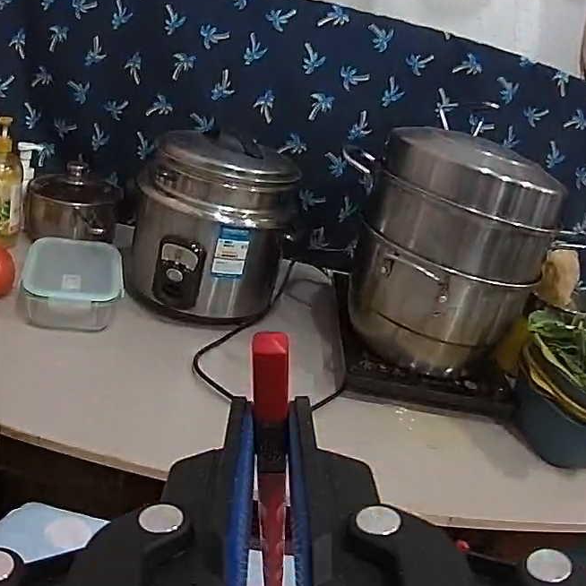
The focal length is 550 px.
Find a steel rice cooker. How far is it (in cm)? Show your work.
Pixel: (216, 210)
Opposite edges: (136, 217), (287, 235)
Size in the image = sqrt((287 - 136)^2 + (235 - 217)^2) = 152 px
Actual size ≈ 23.0 cm
Distance = focal length * actual size / size in the image = 550 * 23.0 / 152 = 83.2 cm
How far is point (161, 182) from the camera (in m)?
0.787
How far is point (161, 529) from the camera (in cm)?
7.6
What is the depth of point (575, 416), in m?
0.640
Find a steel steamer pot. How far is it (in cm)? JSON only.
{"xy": [460, 218], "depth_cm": 66.9}
